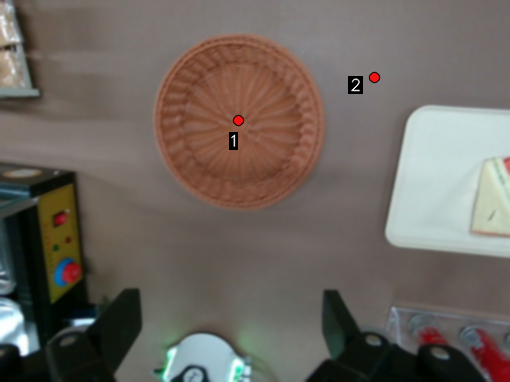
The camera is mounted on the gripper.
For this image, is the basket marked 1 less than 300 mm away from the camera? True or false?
False
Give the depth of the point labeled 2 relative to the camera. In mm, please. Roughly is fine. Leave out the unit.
524
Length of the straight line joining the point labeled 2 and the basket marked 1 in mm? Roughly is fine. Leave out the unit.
246
